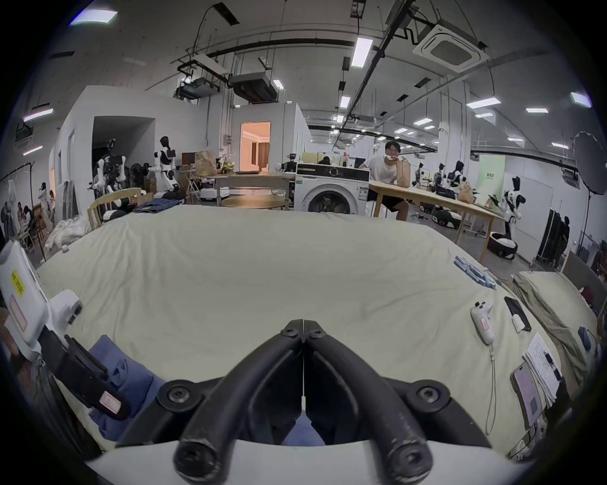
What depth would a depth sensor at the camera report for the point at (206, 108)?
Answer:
4.4 m
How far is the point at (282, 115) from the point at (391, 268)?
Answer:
6.5 m
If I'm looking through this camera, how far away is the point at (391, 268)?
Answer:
0.5 m
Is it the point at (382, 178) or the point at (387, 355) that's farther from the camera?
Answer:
The point at (382, 178)
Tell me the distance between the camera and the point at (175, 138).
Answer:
3.8 m
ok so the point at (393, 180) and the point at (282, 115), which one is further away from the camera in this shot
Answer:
The point at (282, 115)
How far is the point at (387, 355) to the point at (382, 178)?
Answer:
2.3 m
